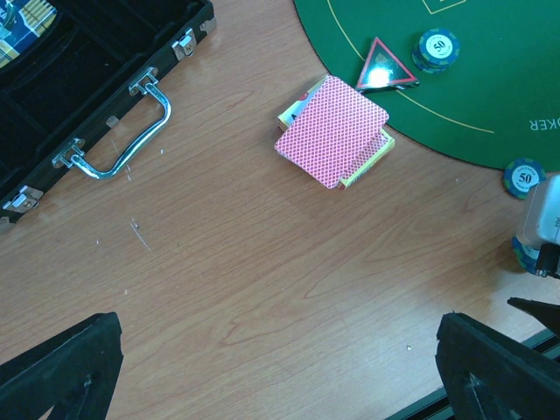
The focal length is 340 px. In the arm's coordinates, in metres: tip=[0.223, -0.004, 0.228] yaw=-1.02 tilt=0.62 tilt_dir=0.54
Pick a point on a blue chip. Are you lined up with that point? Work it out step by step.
Blue chip: at (523, 174)
Spot straight below the gripper: (277, 295)
Error right in the picture ≈ 0.236 m
Error up in the picture ≈ 0.112 m
Picture right, in the arm's axes = (cos(yaw), sin(yaw)) = (cos(-1.02), sin(-1.02)) = (0.523, -0.852)
Picture up, in the arm's axes = (-sin(yaw), cos(yaw)) = (0.852, 0.523)
Move = error right * picture right + error up * picture up = 0.236 * (0.523, -0.852) + 0.112 * (0.852, 0.523) = (0.219, -0.142) m
Target = tip + move = (0.223, -0.004) + (0.219, -0.142) = (0.442, -0.146) m
Distance to move = sqrt(0.219^2 + (-0.142)^2) = 0.261 m
Lined up (within 0.02 m)? 0.261 >= 0.02, so no
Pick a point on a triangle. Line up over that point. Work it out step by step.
Triangle: at (383, 72)
Spot straight below the gripper: (277, 295)
Error right in the picture ≈ 0.105 m
Error up in the picture ≈ 0.215 m
Picture right, in the arm's axes = (cos(yaw), sin(yaw)) = (cos(-1.02), sin(-1.02)) = (0.523, -0.852)
Picture up, in the arm's axes = (-sin(yaw), cos(yaw)) = (0.852, 0.523)
Move = error right * picture right + error up * picture up = 0.105 * (0.523, -0.852) + 0.215 * (0.852, 0.523) = (0.238, 0.023) m
Target = tip + move = (0.223, -0.004) + (0.238, 0.023) = (0.461, 0.019) m
Distance to move = sqrt(0.238^2 + 0.023^2) = 0.239 m
Lined up before moving (within 0.02 m)? 0.239 >= 0.02, so no
